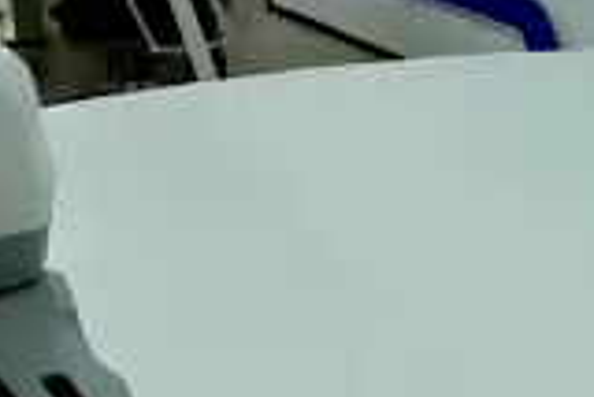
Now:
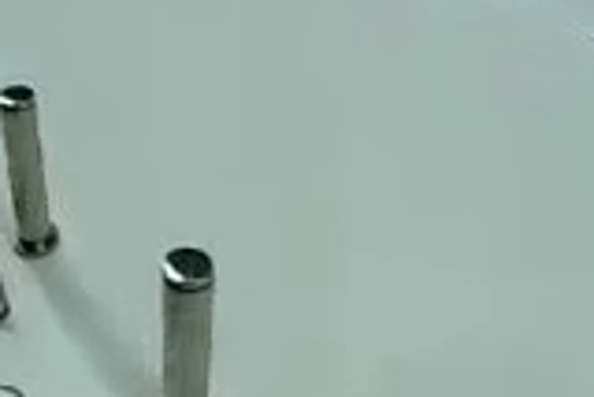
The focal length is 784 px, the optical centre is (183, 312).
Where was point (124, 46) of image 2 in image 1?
out of view
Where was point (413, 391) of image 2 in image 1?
out of view
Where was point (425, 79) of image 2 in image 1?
out of view
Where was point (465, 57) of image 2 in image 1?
out of view
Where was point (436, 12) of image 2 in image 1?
out of view
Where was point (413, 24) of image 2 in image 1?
out of view
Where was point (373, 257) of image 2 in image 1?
out of view
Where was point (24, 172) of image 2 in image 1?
out of view
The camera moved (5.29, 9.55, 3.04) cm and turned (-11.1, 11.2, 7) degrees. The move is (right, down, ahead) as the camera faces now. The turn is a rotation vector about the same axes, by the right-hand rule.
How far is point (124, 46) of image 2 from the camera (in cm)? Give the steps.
In image 1: out of view, so can't triangulate
Estimated depth ~ 37.3 cm
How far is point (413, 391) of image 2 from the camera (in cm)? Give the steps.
In image 1: out of view, so can't triangulate
Estimated depth ~ 22.0 cm
